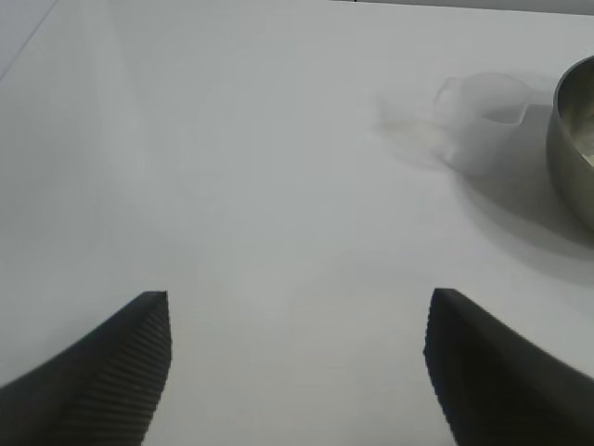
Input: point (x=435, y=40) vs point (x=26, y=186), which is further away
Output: point (x=435, y=40)
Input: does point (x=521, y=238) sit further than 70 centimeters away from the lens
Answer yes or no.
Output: no
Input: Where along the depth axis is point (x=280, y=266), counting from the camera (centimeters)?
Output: 40.5 centimeters
